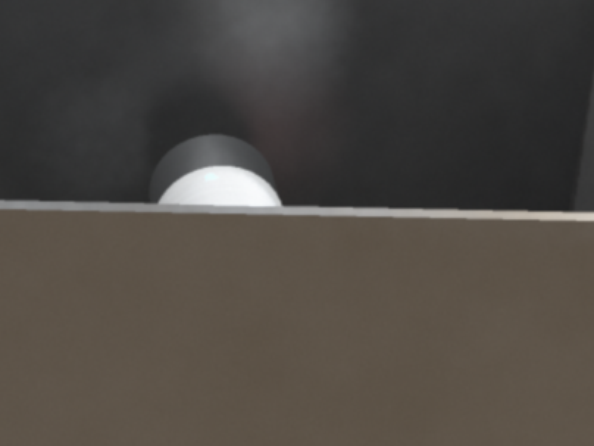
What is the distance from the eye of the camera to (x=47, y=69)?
83.1 centimetres

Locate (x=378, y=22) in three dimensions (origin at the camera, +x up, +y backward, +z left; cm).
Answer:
(12.4, -85.4, -5.1)

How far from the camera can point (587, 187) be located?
2.937 ft

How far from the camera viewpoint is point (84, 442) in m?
0.484

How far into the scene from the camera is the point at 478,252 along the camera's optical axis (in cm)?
48.1

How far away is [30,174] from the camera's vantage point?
85.4cm

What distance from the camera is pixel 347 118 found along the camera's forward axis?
2.870 feet

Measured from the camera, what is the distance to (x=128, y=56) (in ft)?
2.743

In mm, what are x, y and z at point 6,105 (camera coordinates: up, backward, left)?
(72, -835, 177)

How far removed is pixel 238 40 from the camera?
2.767 feet

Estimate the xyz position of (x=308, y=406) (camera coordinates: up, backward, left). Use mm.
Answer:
(-66, -494, -4)

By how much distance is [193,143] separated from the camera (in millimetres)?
806

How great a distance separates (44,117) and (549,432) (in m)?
0.435
